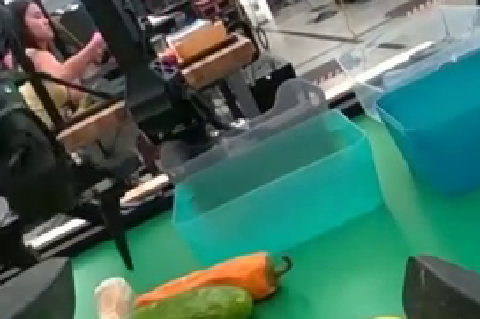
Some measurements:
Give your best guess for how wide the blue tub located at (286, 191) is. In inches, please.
7.4 in
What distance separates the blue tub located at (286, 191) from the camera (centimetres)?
53.9 cm
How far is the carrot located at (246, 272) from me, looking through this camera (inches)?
19.1 in
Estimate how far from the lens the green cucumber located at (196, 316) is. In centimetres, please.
45.5 cm
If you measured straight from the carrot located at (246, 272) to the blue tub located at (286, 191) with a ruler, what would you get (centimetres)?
9.7 cm
